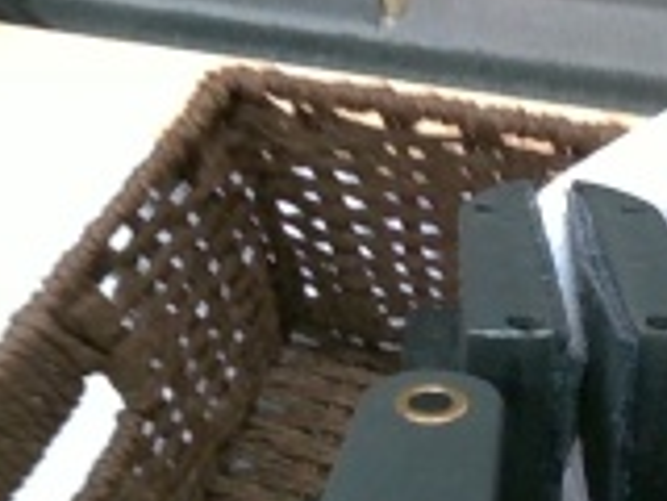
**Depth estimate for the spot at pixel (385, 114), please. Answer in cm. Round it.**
About 26cm

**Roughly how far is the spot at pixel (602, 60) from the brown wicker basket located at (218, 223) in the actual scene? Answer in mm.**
About 1274mm

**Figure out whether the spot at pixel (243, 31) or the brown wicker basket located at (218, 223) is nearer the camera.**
The brown wicker basket located at (218, 223)

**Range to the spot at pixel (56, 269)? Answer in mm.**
About 223mm

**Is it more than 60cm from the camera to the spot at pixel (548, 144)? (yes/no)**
No

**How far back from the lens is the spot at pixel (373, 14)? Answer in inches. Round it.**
About 63in

